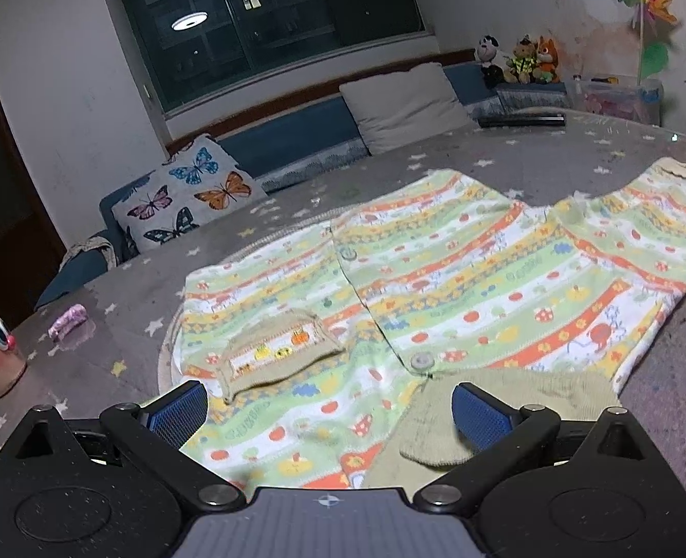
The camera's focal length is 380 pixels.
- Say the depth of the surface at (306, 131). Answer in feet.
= 6.1
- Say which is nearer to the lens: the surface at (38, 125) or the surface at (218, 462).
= surface at (218, 462)
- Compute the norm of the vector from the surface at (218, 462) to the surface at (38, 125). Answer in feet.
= 7.5
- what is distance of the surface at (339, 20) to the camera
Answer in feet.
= 7.9
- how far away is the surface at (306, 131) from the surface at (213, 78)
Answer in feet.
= 3.6
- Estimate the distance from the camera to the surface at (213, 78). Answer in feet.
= 7.7
